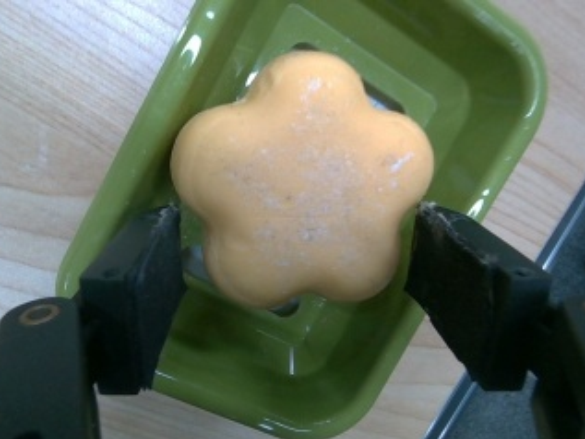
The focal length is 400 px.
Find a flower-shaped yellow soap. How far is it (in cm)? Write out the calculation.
Pixel: (303, 165)
Edges: (241, 99), (377, 290)
Size in pixels = √((377 - 241)² + (290 - 99)²) = 234 px
True size ≈ 4.7 cm
Depth = focal length × true size / size in pixels = 400 × 4.7 / 234 = 8.0 cm
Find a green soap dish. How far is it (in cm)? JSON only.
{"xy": [290, 373], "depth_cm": 13.3}
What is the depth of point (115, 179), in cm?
9.2
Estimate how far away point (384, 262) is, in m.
0.082
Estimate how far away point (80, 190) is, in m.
0.125
